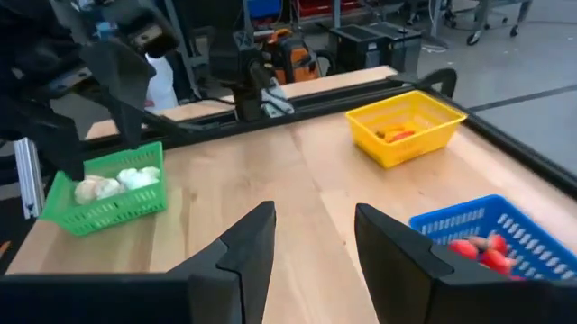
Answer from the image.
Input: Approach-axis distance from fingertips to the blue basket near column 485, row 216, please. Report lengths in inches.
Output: Something like 7.2 in.
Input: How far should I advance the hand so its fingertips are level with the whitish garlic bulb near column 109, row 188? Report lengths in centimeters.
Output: Looks like 27.4 cm.
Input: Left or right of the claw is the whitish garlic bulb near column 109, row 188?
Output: Left, I think.
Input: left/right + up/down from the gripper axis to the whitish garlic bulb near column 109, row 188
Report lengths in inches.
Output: Shift 10.4 in left and 4.8 in down.
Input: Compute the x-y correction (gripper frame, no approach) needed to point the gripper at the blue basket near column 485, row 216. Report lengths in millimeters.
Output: Go 205 mm right and 112 mm down.
